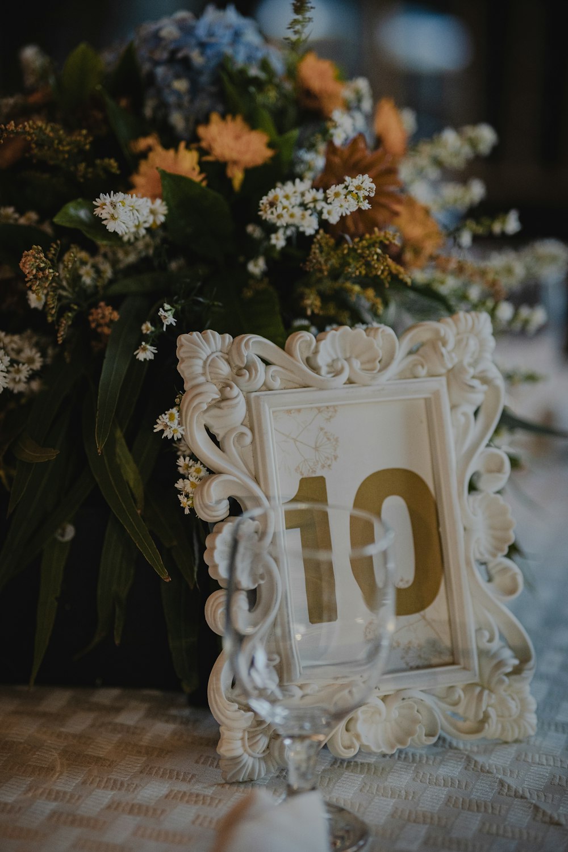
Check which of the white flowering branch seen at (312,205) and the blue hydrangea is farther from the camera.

My answer is the blue hydrangea.

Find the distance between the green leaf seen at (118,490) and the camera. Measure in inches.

The depth is 24.4 inches.

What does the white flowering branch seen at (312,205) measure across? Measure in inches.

It measures about 1.1 inches.

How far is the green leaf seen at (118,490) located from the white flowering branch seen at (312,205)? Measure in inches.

It comes to 7.7 inches.

